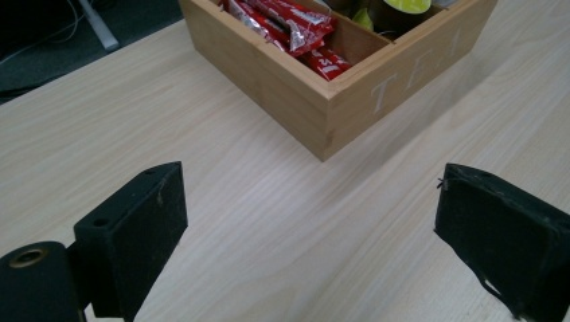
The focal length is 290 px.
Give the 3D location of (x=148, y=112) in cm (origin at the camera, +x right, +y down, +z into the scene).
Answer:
(-14.3, -5.2, 30.4)

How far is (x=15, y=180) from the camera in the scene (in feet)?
0.868

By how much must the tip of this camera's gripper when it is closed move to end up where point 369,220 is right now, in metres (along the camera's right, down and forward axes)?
(0.054, 0.038, 0.109)

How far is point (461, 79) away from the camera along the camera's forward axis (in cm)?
30.4

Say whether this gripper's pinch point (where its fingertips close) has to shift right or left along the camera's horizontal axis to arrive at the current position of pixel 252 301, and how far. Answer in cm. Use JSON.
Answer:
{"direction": "left", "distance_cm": 3.2}

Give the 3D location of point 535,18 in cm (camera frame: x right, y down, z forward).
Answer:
(30.9, -17.7, 35.8)

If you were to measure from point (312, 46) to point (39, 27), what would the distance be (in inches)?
79.50

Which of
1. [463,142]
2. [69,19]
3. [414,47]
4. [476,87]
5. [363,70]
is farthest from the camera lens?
[69,19]

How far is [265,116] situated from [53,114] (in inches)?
9.10

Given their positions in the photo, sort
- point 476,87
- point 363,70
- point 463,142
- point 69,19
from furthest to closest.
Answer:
1. point 69,19
2. point 476,87
3. point 463,142
4. point 363,70

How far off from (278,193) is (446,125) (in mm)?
170

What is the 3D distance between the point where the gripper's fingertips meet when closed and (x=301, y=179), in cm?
13.4

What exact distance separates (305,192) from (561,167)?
212mm

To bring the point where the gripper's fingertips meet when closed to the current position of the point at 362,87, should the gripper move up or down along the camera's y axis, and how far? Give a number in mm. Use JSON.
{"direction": "up", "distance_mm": 61}

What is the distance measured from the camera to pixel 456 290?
19.1 cm

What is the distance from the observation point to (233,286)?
7.91 inches

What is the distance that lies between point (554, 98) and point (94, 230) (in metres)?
0.381

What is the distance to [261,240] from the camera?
21.9 centimetres

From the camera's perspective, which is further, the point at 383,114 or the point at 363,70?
the point at 383,114

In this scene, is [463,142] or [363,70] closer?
[363,70]

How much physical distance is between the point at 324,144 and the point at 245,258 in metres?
0.106

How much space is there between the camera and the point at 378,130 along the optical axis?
0.271 m

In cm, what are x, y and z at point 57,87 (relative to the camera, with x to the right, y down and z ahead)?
(-26.5, -8.6, 33.6)

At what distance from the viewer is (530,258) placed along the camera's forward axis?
2.54 inches

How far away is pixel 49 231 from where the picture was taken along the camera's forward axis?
23.3 centimetres

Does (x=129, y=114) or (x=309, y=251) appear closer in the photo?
(x=309, y=251)

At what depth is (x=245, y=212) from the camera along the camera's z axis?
232mm
